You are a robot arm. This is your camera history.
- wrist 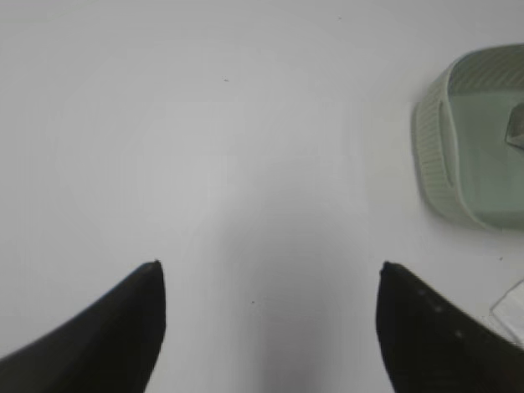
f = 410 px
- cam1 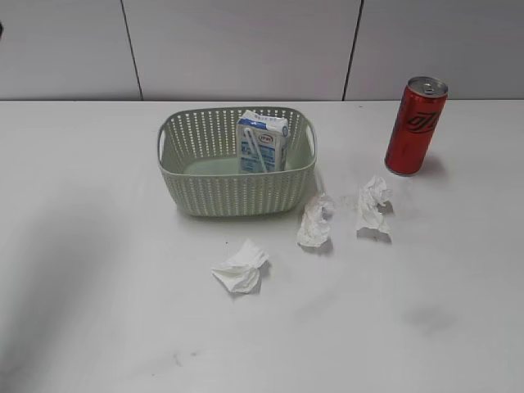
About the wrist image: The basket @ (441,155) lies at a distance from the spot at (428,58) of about twelve centimetres.
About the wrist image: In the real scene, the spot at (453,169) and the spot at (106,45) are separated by thirty-four centimetres, point to point.
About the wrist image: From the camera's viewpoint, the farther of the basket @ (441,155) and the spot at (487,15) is the spot at (487,15).
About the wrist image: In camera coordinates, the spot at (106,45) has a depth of forty centimetres.
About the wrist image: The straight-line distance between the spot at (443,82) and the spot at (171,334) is thirty-three centimetres.
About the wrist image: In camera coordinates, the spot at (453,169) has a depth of thirty-three centimetres.
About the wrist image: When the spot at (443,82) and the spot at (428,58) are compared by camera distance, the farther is the spot at (428,58).
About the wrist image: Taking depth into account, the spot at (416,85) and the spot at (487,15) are ten centimetres apart.
